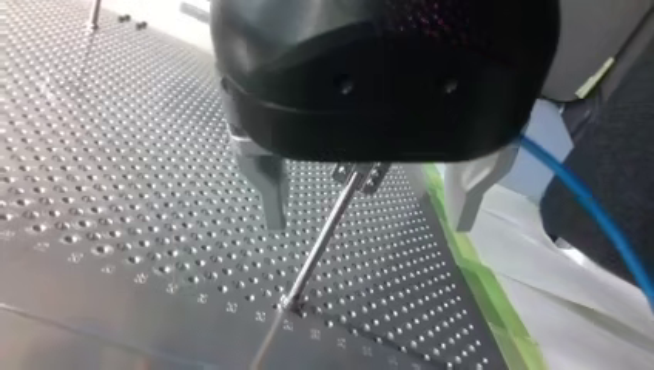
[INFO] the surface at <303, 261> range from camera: 15.4 in
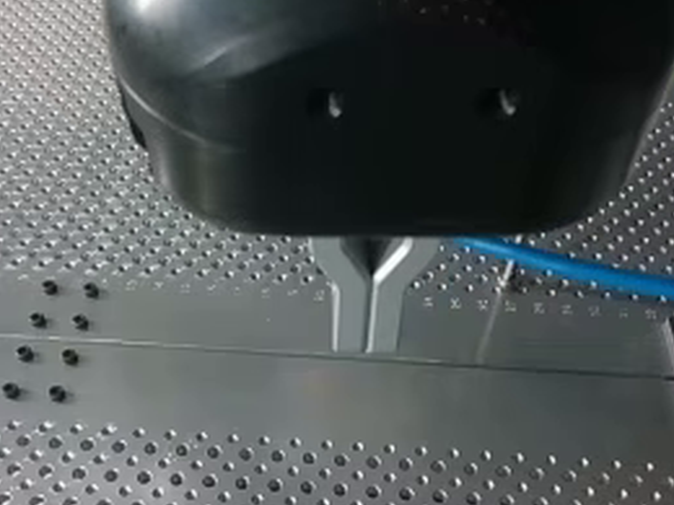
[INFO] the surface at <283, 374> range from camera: 20.8 in
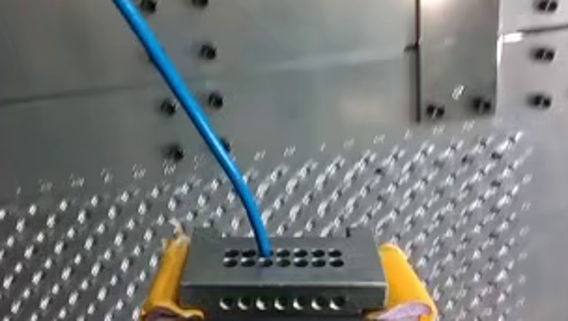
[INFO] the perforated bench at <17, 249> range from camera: 14.8 in
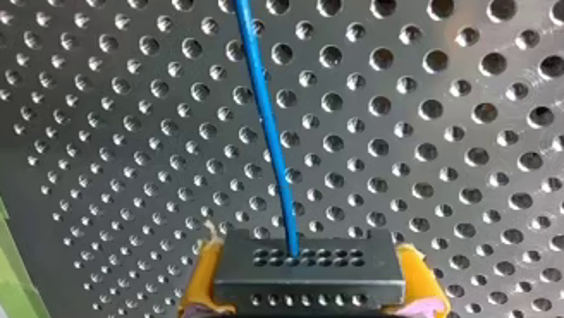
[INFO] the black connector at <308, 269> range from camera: 4.2 in
